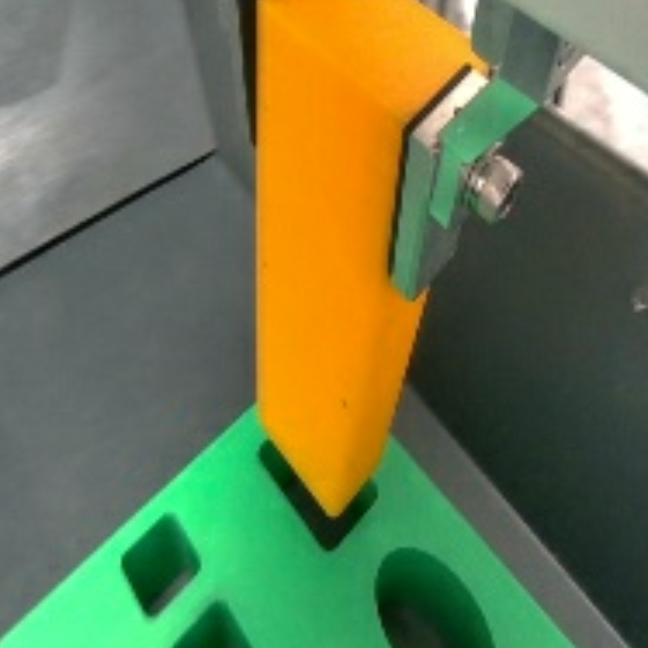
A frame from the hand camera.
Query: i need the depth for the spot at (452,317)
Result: approx. 31.3 cm
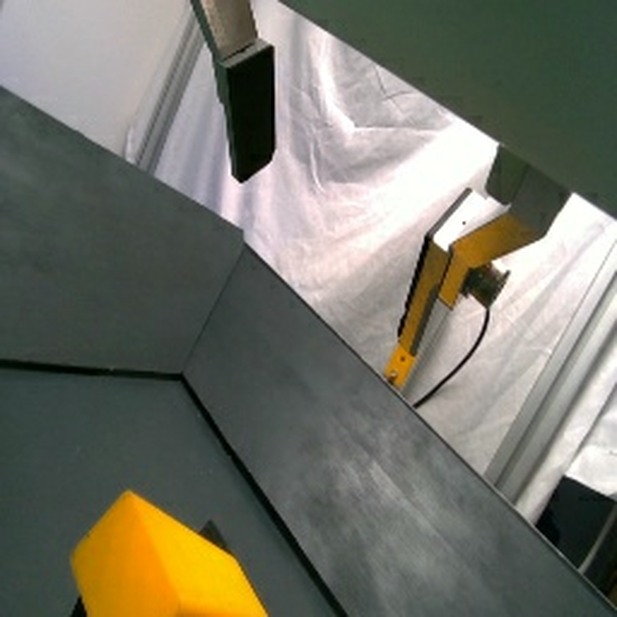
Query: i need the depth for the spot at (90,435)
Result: approx. 35.6 cm
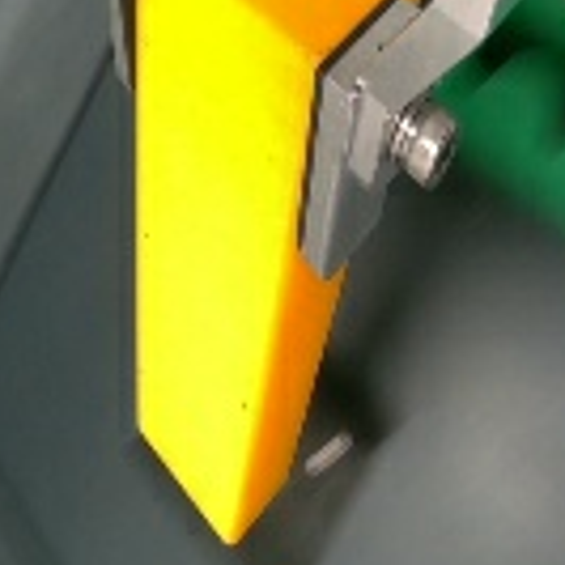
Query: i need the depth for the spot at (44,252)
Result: approx. 50.0 cm
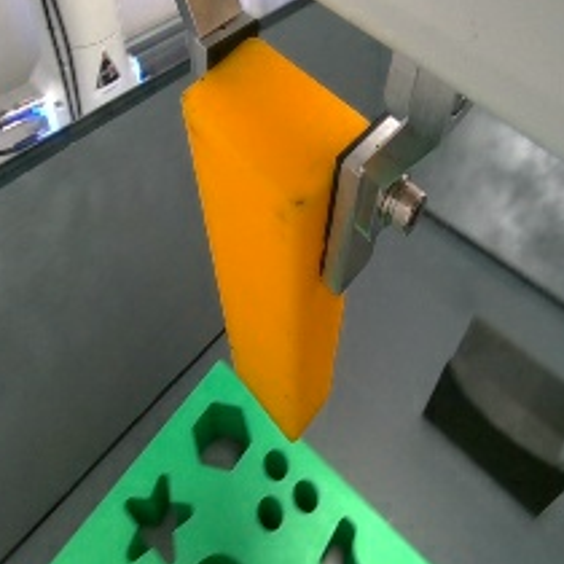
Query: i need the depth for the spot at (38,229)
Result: approx. 36.9 cm
